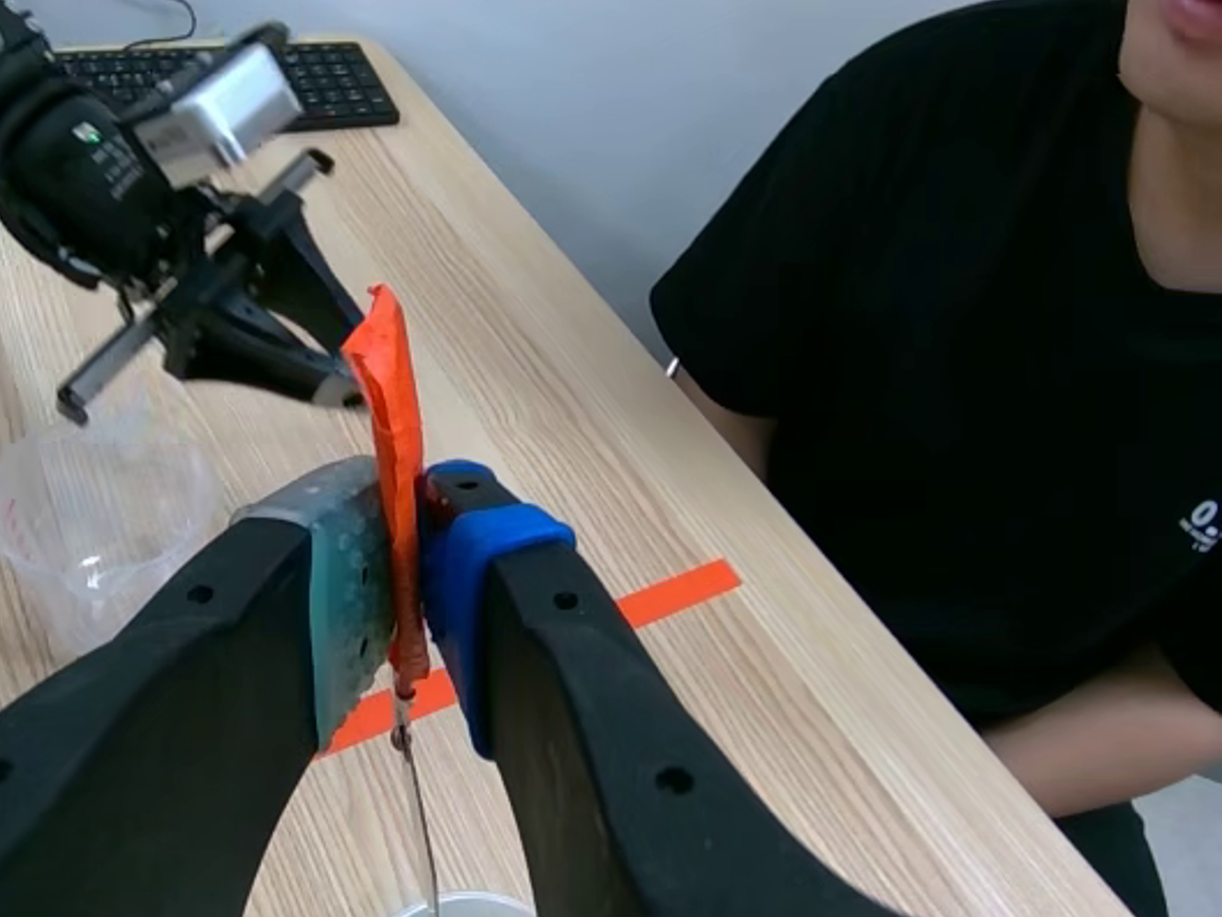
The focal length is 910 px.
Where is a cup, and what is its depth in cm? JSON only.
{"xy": [95, 513], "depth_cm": 46.4}
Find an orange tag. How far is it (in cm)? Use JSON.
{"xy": [393, 409], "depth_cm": 11.2}
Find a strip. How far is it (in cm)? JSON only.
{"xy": [659, 601], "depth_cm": 50.8}
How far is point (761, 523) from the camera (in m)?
0.56
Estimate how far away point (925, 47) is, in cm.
50.9
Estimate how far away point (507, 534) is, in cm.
10.3
